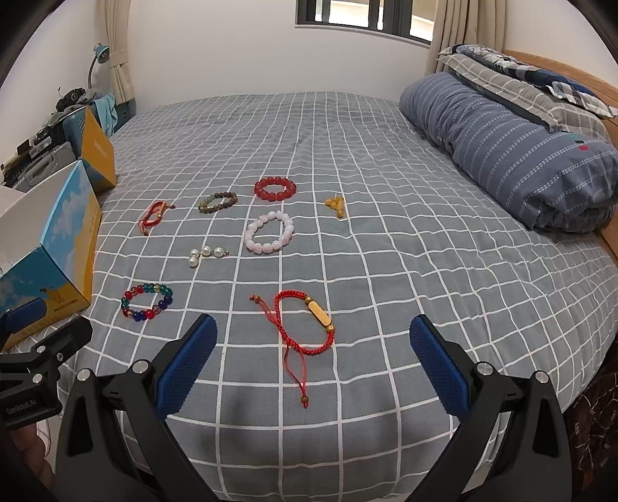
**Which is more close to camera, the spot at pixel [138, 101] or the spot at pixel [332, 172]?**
The spot at pixel [332, 172].

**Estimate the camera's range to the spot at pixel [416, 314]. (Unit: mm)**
226 mm.

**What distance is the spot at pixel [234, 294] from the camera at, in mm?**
233 mm.

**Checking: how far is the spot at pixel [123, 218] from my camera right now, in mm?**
313 mm.

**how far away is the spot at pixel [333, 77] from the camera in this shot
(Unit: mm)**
950 mm.

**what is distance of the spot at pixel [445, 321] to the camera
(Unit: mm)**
219 mm.

